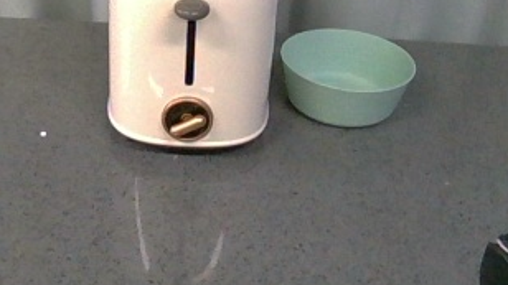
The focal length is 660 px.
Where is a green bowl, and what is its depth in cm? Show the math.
Pixel: (348, 76)
Opposite edges: (286, 78), (411, 78)
Apparent span = 411 - 286 = 125 px
Actual span ~ 11.5 cm
Depth = focal length * actual span / apparent span = 660 * 11.5 / 125 = 60.7 cm
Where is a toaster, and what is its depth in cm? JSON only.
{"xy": [192, 5], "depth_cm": 44.4}
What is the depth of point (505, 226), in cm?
47.4
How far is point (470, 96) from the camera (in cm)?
64.1
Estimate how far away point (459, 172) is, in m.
0.531
